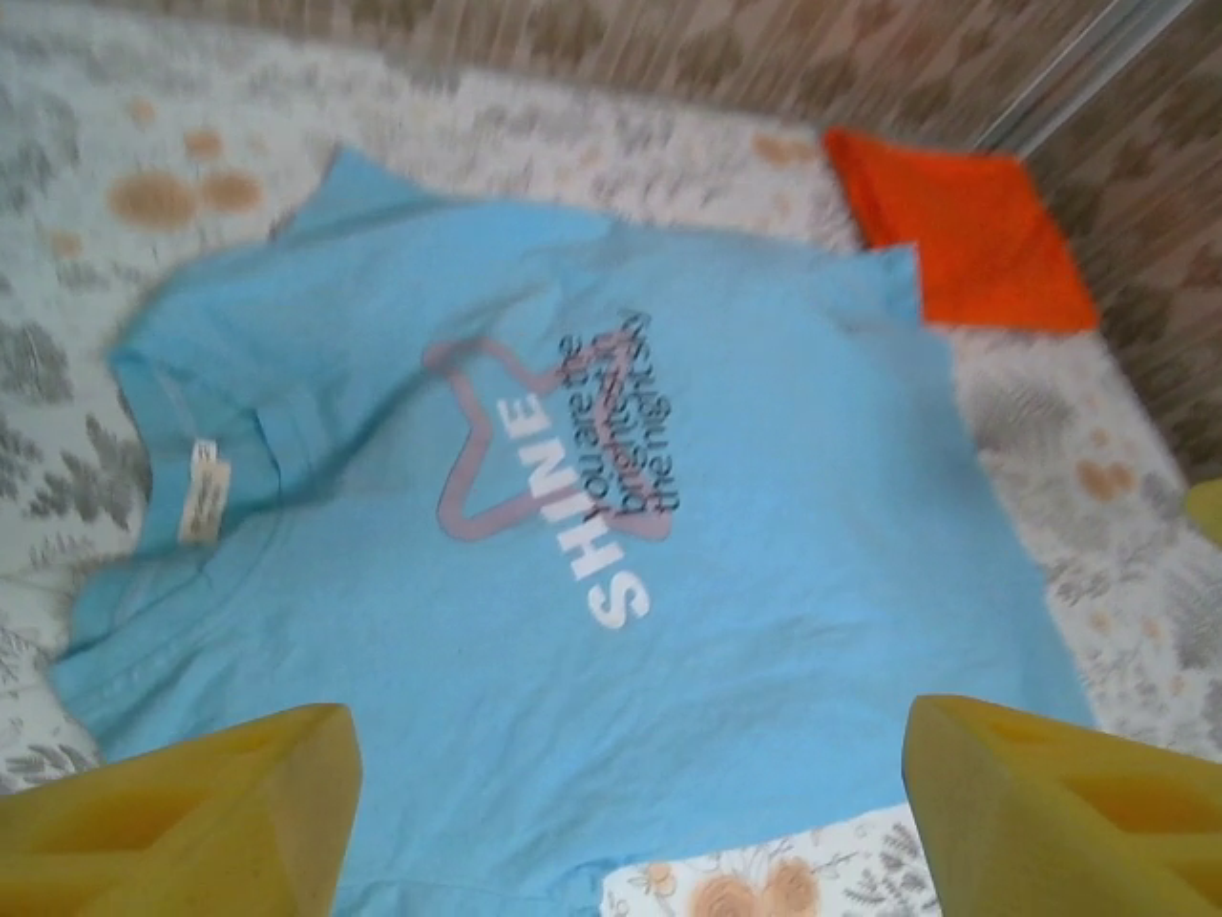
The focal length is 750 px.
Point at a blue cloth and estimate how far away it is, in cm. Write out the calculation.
Location: (621, 514)
Endpoints: (381, 170), (632, 860)
Size in pixels = sqrt((632 - 381)^2 + (860 - 170)^2) = 734 px
Real size: about 43.2 cm
Distance = focal length * real size / size in pixels = 750 * 43.2 / 734 = 44.1 cm
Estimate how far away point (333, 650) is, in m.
0.343
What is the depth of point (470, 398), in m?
0.428
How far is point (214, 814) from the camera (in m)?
0.064
